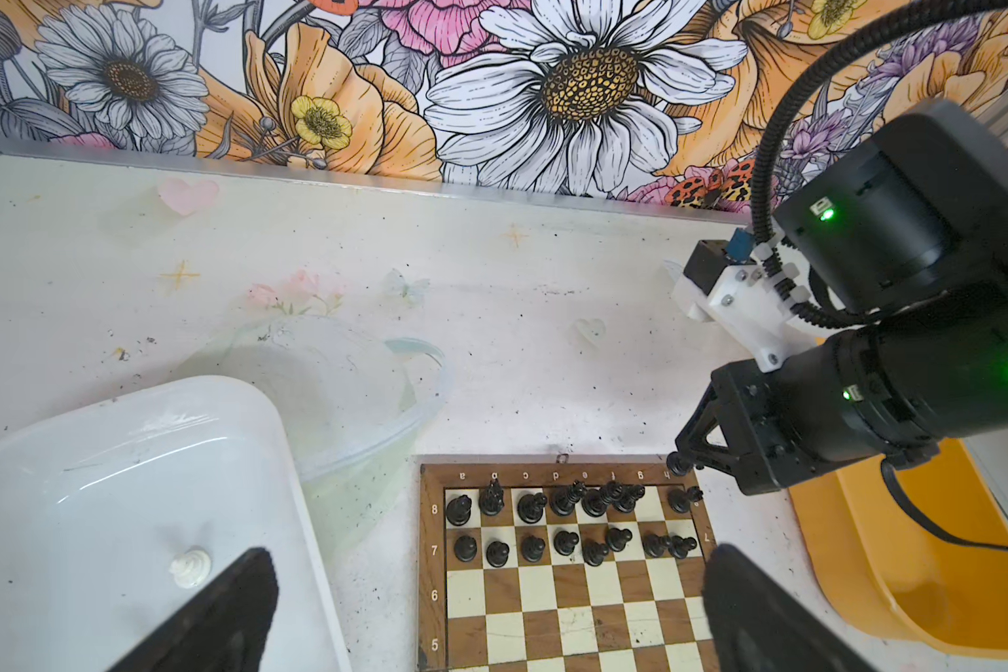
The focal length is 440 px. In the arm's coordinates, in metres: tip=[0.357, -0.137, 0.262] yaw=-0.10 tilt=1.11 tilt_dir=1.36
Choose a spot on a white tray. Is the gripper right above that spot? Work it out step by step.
White tray: at (104, 489)
Going straight down, the gripper lands at: (402, 641)
Error right in the picture ≈ -0.201 m
Error up in the picture ≈ 0.075 m
Picture right, in the arm's axes = (cos(yaw), sin(yaw)) = (cos(-0.10), sin(-0.10)) = (0.995, -0.100)
Picture up, in the arm's axes = (-sin(yaw), cos(yaw)) = (0.100, 0.995)
Move = error right * picture right + error up * picture up = -0.201 * (0.995, -0.100) + 0.075 * (0.100, 0.995) = (-0.192, 0.095) m
Goal = tip + move = (0.357, -0.137) + (-0.192, 0.095) = (0.165, -0.042) m
Distance to move = sqrt((-0.192)^2 + 0.095^2) = 0.214 m
Lined up (within 0.02 m)? 0.214 >= 0.02, so no
